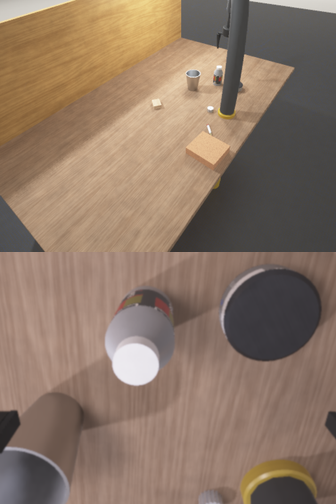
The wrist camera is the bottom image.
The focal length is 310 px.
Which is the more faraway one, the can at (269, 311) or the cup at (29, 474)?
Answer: cup
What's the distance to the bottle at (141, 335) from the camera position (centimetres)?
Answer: 20.7
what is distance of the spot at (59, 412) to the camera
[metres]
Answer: 0.312
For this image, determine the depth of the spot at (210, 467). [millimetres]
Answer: 401
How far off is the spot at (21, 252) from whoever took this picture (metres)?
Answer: 0.274
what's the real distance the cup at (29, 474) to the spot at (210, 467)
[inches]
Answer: 8.4
